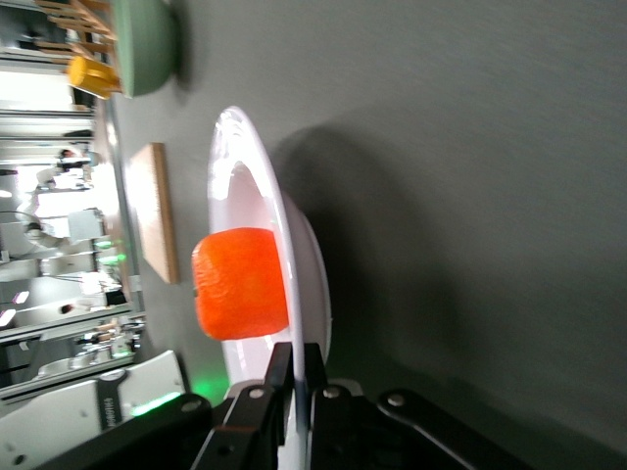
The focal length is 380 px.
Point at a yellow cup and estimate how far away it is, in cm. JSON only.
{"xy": [90, 75], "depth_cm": 79.7}
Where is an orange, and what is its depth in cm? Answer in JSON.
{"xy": [240, 293], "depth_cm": 18.3}
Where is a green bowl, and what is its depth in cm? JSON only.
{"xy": [144, 23], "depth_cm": 39.5}
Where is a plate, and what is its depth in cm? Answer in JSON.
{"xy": [245, 195], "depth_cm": 23.9}
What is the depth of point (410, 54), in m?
0.15
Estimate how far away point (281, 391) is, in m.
0.13
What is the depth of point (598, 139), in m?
0.10
